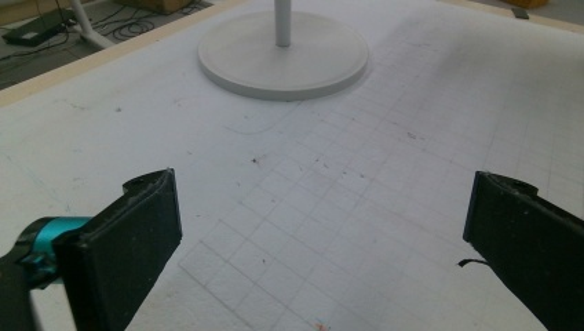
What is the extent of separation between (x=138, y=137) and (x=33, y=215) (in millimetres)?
95

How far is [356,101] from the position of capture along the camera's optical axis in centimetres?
31.3

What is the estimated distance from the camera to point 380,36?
421mm

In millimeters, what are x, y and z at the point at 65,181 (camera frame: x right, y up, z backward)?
(-177, -12, -231)

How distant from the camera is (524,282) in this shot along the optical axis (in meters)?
0.07

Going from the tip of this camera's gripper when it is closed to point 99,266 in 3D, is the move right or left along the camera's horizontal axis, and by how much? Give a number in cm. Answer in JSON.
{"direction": "left", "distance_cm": 4.7}

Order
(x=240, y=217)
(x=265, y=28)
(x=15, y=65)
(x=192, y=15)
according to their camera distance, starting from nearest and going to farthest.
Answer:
(x=240, y=217) → (x=265, y=28) → (x=192, y=15) → (x=15, y=65)

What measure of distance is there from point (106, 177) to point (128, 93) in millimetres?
119

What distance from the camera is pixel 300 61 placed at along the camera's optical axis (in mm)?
345

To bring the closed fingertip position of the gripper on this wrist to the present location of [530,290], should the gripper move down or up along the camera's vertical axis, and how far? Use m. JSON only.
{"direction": "down", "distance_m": 0.022}

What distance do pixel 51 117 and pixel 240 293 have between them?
255mm

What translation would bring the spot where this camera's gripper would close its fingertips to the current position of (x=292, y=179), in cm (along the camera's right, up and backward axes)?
(-0.9, -0.4, -12.5)

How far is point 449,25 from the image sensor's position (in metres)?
0.45

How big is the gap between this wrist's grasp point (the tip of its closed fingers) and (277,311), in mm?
97

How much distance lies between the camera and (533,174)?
24.9cm

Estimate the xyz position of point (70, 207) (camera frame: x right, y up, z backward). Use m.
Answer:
(-0.160, -0.030, -0.215)

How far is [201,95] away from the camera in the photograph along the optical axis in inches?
12.32

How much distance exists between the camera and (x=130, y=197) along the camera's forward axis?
0.244ft

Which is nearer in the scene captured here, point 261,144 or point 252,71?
point 261,144

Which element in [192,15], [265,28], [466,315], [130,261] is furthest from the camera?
[192,15]

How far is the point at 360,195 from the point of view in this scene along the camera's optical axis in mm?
230

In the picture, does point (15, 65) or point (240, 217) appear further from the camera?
point (15, 65)

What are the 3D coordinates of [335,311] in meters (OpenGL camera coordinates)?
(0.025, -0.084, -0.172)

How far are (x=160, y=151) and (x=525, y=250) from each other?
253 mm

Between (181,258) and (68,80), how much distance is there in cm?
27.0

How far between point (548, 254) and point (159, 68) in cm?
37.9

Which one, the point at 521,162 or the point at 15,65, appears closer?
the point at 521,162
